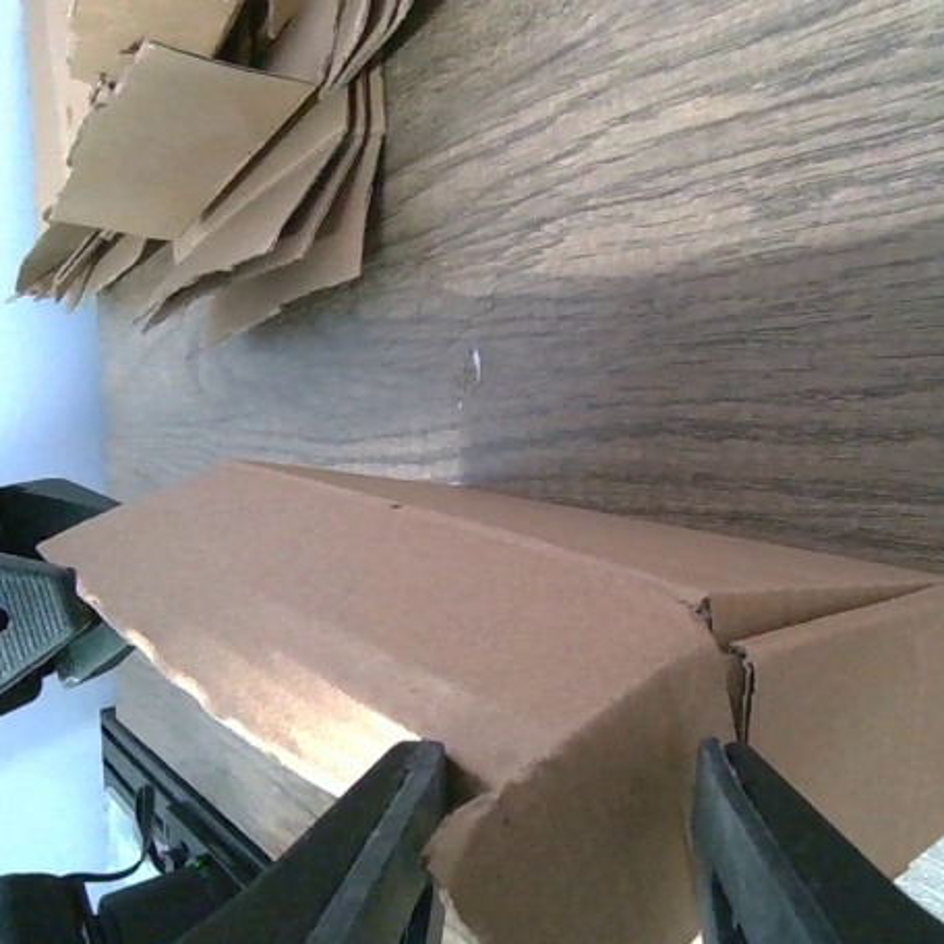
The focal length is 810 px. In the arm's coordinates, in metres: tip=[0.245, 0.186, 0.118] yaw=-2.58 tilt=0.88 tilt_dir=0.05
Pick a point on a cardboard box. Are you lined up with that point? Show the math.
Cardboard box: at (344, 615)
Spot straight below the gripper: (572, 788)
Error right in the image: about -0.051 m
Error up in the image: about 0.013 m
Image right, in the arm's axes = (cos(yaw), sin(yaw)) = (cos(-2.58), sin(-2.58)) = (-0.846, -0.533)
Image up, in the arm's axes = (-sin(yaw), cos(yaw)) = (0.533, -0.846)
Move = error right * image right + error up * image up = -0.051 * (-0.846, -0.533) + 0.013 * (0.533, -0.846) = (0.050, 0.016) m
Goal = tip + move = (0.245, 0.186) + (0.050, 0.016) = (0.295, 0.202) m
Distance to move = sqrt(0.050^2 + 0.016^2) = 0.052 m
Lined up (within 0.02 m)? 0.052 >= 0.02, so no
